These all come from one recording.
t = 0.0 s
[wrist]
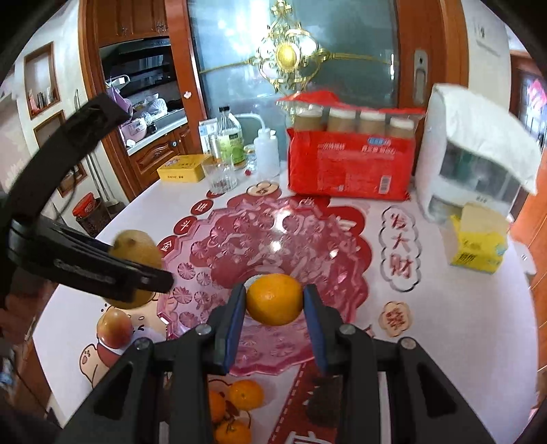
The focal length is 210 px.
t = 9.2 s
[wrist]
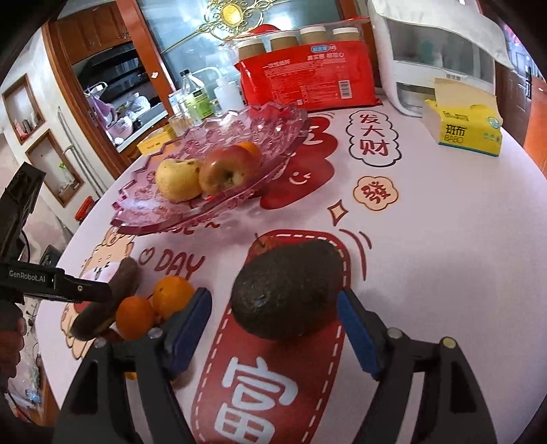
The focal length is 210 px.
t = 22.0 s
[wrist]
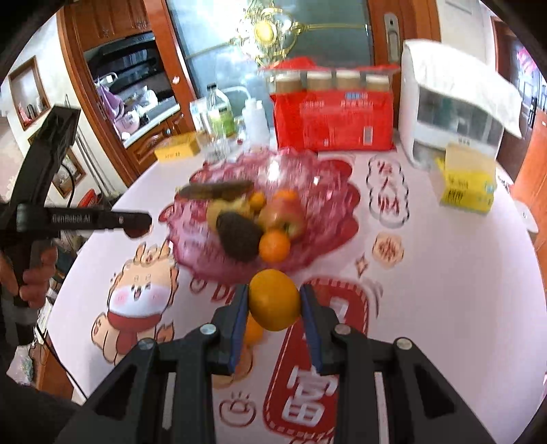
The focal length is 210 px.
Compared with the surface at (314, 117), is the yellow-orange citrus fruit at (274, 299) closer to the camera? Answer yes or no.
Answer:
Yes.
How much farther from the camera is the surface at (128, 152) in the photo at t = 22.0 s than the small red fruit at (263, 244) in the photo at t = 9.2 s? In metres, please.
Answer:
0.880 meters.
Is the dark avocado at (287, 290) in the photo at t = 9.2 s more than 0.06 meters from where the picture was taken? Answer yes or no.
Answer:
Yes.
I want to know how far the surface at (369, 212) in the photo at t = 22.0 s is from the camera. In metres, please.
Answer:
0.328 meters.
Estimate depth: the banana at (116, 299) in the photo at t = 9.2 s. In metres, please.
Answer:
0.155 meters.
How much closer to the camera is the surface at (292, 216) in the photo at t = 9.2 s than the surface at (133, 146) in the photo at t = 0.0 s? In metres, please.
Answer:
0.873 meters.
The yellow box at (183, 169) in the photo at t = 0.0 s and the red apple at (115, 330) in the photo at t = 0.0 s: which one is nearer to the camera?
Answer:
The red apple.
